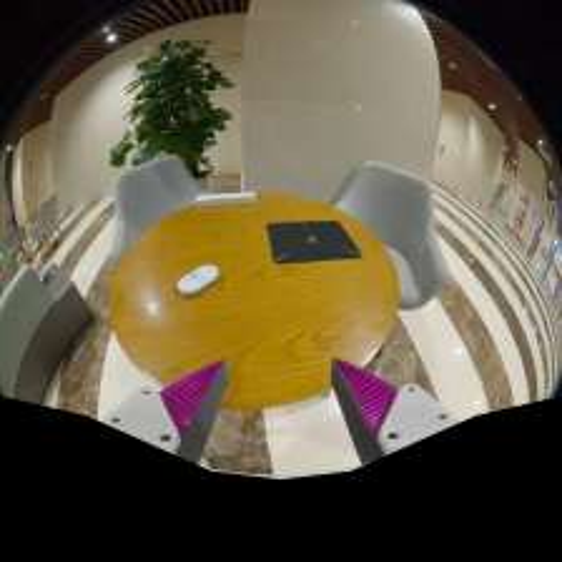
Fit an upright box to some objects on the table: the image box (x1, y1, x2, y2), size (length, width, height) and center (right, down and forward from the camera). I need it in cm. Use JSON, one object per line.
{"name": "white computer mouse", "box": [178, 266, 218, 296], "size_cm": [9.5, 5.5, 2.3], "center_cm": [-18.5, 0.2, 47.3]}

